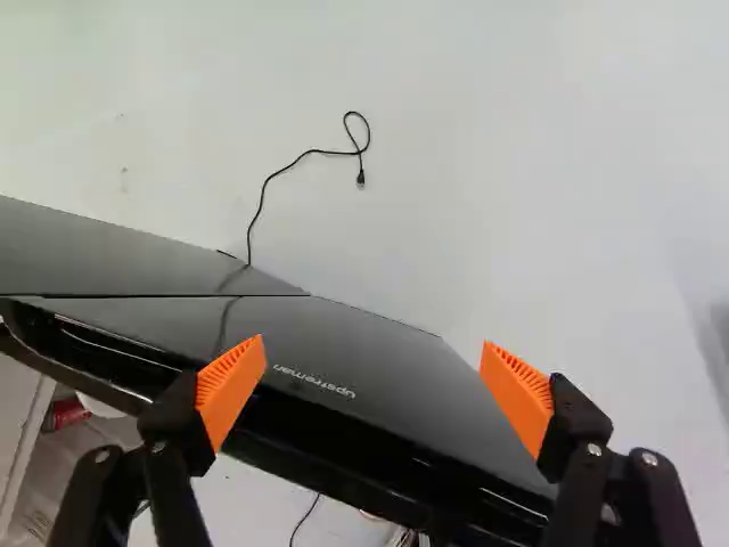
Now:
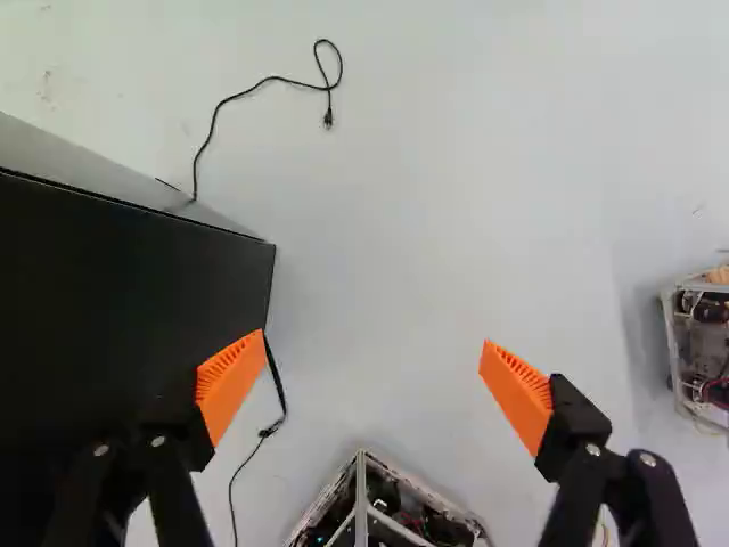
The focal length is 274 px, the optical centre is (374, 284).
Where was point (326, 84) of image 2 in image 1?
[356, 149]
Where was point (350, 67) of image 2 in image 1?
[377, 132]
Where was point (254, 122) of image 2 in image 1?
[297, 191]
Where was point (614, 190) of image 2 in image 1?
[664, 205]
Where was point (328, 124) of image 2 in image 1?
[361, 183]
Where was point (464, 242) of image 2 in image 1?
[506, 276]
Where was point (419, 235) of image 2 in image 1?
[459, 274]
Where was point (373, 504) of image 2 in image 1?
out of view
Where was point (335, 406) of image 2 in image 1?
hidden
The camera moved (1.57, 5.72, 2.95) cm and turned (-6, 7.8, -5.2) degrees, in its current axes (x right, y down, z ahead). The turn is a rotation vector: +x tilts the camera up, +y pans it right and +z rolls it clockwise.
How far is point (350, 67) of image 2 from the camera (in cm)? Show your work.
Same point in image 1: (377, 132)
Lens distortion: small
Corrected for the turn = (377, 132) rotated by (6, -7.8, 5.2) degrees = (355, 90)
Disparity in y = 90 - 67 = 23 px
Pixels from centre = 90 - 284 = -194 px
Depth = (focal length * move down - pixels from centre * move ahead) / disparity = (274 * 5.72 - (-194) * 2.95) / 23 = (1567.28 - (-572.3)) / 23 = 2139.58 / 23 = 93.0 cm
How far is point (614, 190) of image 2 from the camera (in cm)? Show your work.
Same point in image 1: (664, 205)
Lens distortion: too large to triangulate
Depth ~ 100.2 cm
